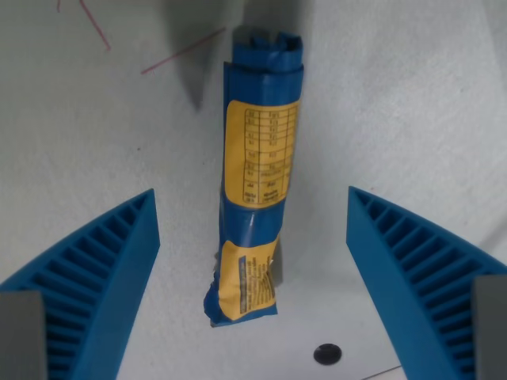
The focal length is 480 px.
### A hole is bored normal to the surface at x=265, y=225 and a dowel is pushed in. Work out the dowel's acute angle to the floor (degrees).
64 degrees

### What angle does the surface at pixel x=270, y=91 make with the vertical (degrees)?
87 degrees

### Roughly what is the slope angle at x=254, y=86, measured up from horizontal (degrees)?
32 degrees

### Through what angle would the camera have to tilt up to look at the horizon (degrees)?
64 degrees

